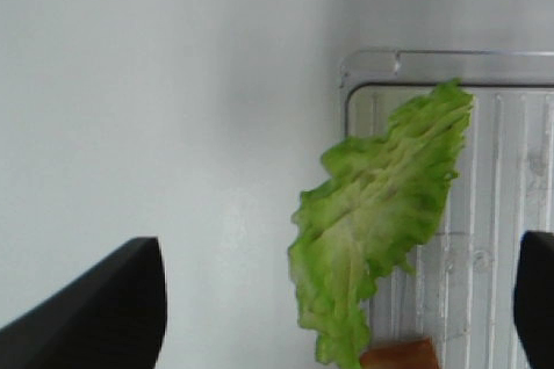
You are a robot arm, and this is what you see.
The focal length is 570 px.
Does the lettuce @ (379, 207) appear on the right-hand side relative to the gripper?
Yes.

